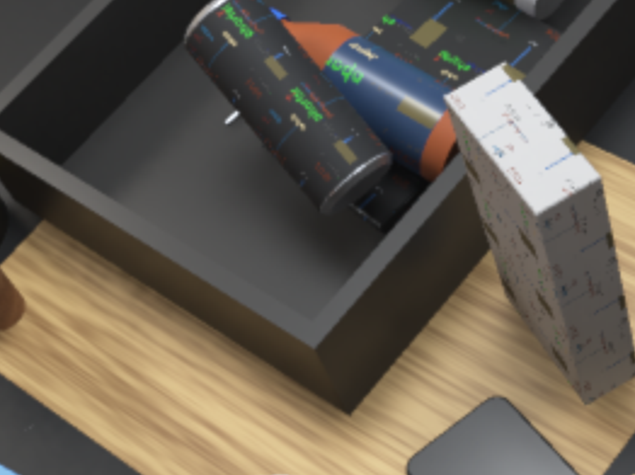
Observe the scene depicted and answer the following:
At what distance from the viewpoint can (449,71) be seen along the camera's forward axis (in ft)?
3.25

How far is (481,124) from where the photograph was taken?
0.74m

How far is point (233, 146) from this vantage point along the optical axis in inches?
40.10

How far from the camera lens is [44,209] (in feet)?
3.30

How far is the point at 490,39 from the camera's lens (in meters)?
1.00

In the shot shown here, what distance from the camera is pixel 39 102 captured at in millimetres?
1011

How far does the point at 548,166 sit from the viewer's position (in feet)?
2.36
